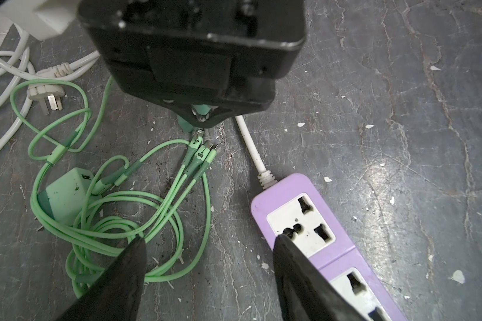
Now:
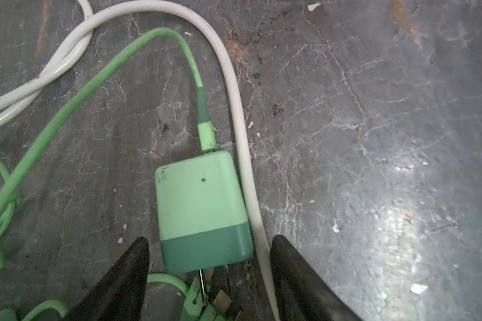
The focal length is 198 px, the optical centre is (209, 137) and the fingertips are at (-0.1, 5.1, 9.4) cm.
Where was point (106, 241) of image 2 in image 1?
[144, 131]
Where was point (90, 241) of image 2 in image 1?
[134, 132]
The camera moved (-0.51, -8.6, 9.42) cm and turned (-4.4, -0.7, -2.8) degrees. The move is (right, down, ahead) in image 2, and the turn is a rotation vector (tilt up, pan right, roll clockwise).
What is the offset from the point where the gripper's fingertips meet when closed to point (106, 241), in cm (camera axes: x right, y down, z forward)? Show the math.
In image 1: (144, 131)
Lens distortion: small
Without the rotation = (144, 131) rotated by (4.4, 0.7, 2.8) degrees = (147, 113)
Shift in y = 113 - 241 = -128 px
Pixels from centre = 113 - 137 = -24 px
Depth = (focal length * move down - pixels from centre * move ahead) / shift = (198 * (-8.6) - (-24) * 9.42) / (-128) = (-1702.8 - (-226.08)) / (-128) = -1476.72 / (-128) = 11.5 cm
Right of the camera: about -6.0 cm
Down from the camera: about 5.7 cm
Offset = (right, down, depth) - fingertips = (-6.0, 5.7, 11.5) - (-0.1, 5.1, 9.4) = (-5.9, 0.6, 2.1) cm
Would closing now pinch that exact spot? no
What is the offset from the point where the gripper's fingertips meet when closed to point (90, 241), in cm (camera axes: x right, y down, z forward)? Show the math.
In image 1: (134, 132)
Lens distortion: small
Without the rotation = (134, 132) rotated by (4.4, 0.7, 2.8) degrees = (137, 113)
Shift in y = 113 - 241 = -128 px
Pixels from centre = 113 - 137 = -24 px
Depth = (focal length * move down - pixels from centre * move ahead) / shift = (198 * (-8.6) - (-24) * 9.42) / (-128) = (-1702.8 - (-226.08)) / (-128) = -1476.72 / (-128) = 11.5 cm
Right of the camera: about -6.9 cm
Down from the camera: about 5.7 cm
Offset = (right, down, depth) - fingertips = (-6.9, 5.7, 11.5) - (-0.1, 5.1, 9.4) = (-6.8, 0.6, 2.1) cm
Would closing now pinch that exact spot? no
